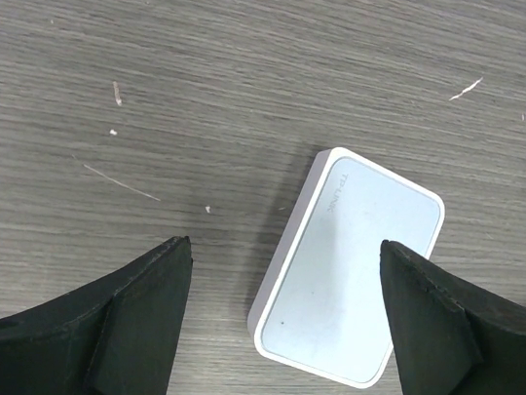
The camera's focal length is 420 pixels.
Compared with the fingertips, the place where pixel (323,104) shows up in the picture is higher.
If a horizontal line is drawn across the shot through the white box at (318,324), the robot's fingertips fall above it.
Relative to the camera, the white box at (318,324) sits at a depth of 19.7cm.
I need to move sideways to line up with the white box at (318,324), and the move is 1.5cm right.
